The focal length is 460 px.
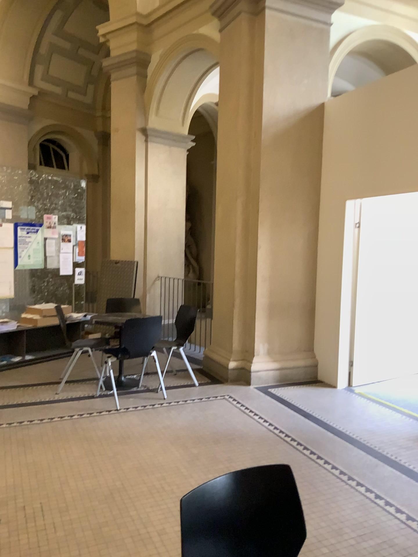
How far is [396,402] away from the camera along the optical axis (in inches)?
169

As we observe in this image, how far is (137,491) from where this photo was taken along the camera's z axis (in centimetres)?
275

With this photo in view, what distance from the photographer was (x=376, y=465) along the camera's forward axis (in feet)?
10.4

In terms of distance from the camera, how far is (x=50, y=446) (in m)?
3.33

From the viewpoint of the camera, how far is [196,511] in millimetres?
1268

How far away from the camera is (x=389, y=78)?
428 centimetres

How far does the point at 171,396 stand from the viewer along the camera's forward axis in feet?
14.8

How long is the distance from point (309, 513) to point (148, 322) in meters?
2.18

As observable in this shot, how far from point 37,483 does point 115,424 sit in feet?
3.21

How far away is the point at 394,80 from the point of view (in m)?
4.22

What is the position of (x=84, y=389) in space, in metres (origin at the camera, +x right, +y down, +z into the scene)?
(-1.23, 1.11, 4.55)

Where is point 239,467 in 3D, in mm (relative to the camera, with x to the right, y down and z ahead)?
(200, 1292, 3127)

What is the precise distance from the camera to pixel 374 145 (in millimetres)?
4445

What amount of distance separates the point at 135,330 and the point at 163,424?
0.89 m

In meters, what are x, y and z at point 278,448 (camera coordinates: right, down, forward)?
(0.51, 1.26, 3.41)

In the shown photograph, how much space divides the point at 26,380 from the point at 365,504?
3.46 m
